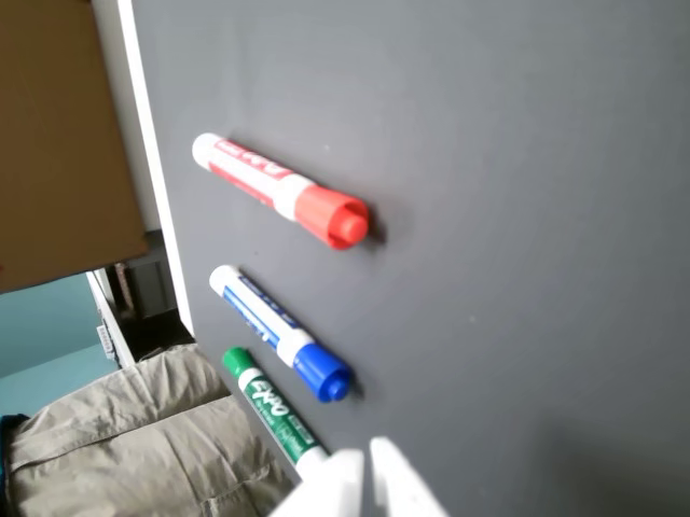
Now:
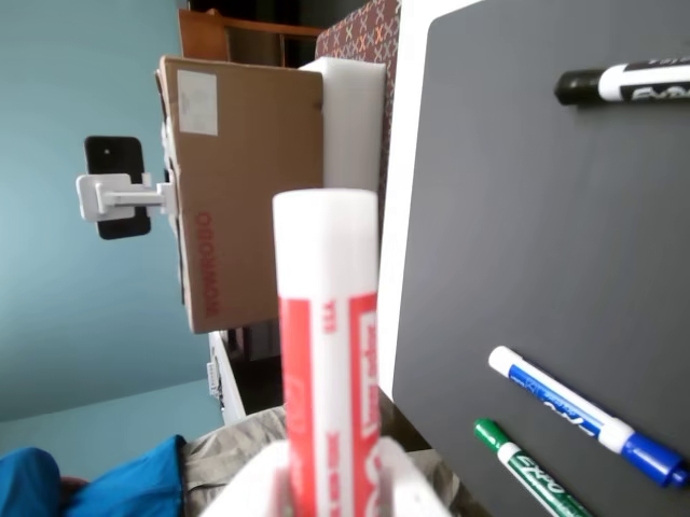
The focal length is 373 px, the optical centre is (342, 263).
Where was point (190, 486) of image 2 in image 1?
[14, 467]
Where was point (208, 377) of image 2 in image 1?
[101, 341]
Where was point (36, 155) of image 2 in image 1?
out of view
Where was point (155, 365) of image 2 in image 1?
[34, 340]
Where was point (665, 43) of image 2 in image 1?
out of view
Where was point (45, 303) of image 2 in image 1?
out of view
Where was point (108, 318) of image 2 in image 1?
out of view
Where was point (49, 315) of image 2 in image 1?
out of view
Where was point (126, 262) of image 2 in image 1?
out of view
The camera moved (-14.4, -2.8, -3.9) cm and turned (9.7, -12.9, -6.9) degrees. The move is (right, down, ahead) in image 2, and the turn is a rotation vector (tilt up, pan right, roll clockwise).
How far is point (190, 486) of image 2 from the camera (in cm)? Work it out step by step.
Same point in image 1: (14, 467)
Lens distortion: too large to triangulate
Depth by eye: about 63.1 cm
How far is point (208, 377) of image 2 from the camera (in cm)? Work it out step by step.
Same point in image 1: (101, 341)
Lens distortion: small
Corrected for the turn = (101, 341) rotated by (-9.7, 12.9, 6.9) degrees = (189, 374)
Disparity in x = 189 - 208 = -19 px
Pixels from centre = 189 - 342 = -153 px
Depth = (focal length * move right - pixels from centre * move ahead) / disparity = (373 * (-14.4) - (-153) * (-3.9)) / (-19) = (-5371.2 - 596.7) / (-19) = -5967.9 / (-19) = 314.1 cm
